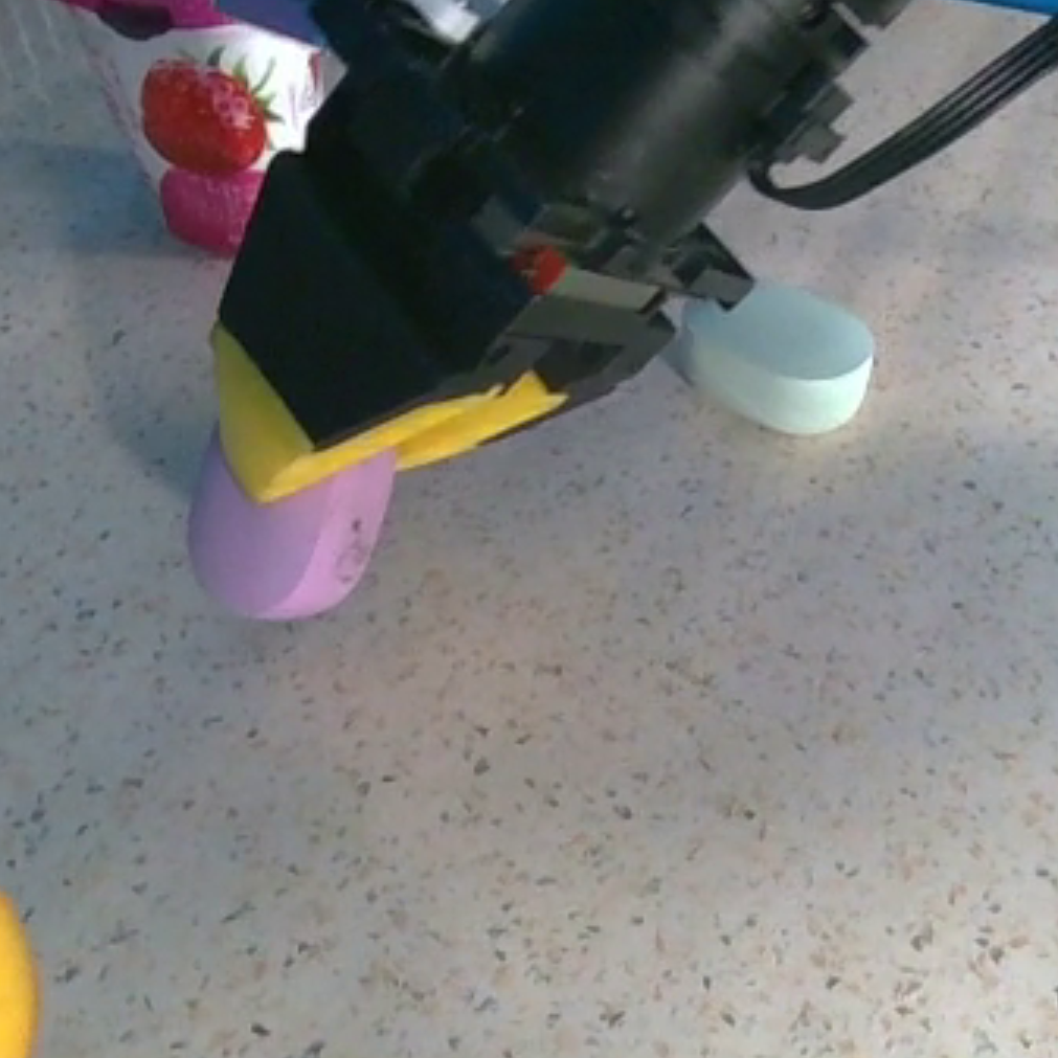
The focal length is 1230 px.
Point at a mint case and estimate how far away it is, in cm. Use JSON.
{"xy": [780, 362], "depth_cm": 34.7}
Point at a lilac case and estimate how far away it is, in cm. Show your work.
Position in the image: (284, 538)
Edges: (189, 522), (376, 542)
Apparent size = √((376 - 189)² + (542 - 522)²) = 188 px
Actual size ≈ 4.3 cm
Distance = focal length · actual size / apparent size = 1230 · 4.3 / 188 = 28.1 cm
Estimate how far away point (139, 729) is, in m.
0.28
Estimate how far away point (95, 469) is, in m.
0.35
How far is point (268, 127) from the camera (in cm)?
38.8
